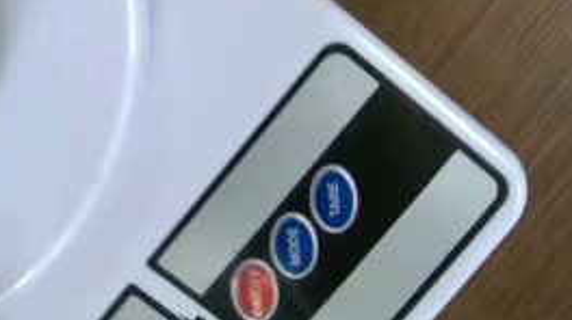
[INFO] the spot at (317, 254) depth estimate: 6.6 inches
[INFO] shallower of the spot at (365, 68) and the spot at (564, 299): The spot at (365, 68)
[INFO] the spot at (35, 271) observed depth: 5.8 inches
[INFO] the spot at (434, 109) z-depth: 6.5 inches
